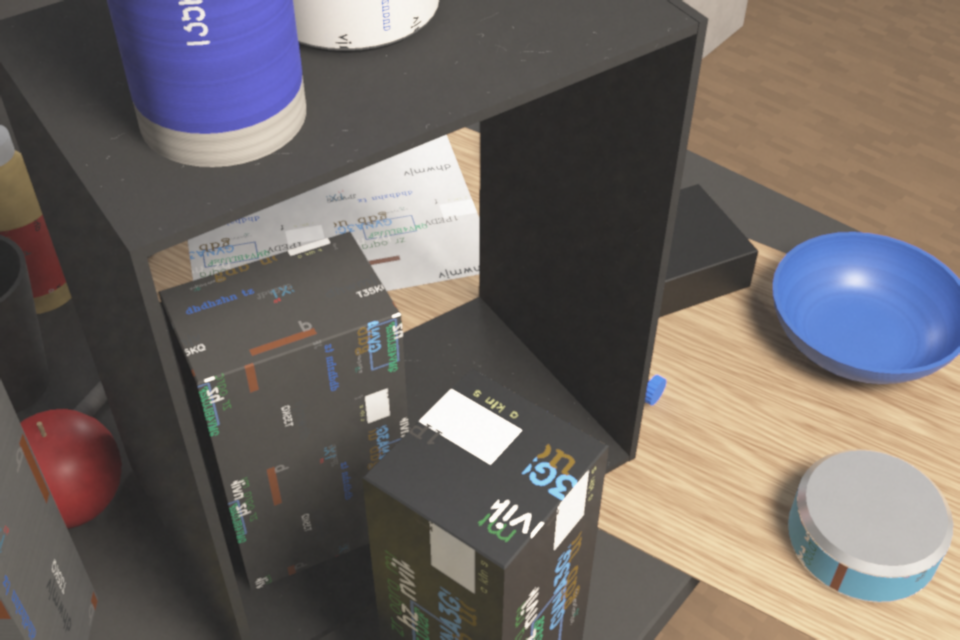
From the camera's point of view, which is nearer: the can near x=870, y=525 or the bowl near x=869, y=307? The can is closer to the camera.
Of the box near x=291, y=397 and point x=577, y=342, which lies nearer to the camera? Should be the box near x=291, y=397.
checking depth order, point x=673, y=494 or point x=291, y=213 nearer the camera? Point x=673, y=494, I think.
Can you tell if point x=24, y=473 is closer to the camera than point x=823, y=364? Yes
Which is nearer to us in this shot, point x=721, y=464 or point x=452, y=403? Point x=452, y=403.
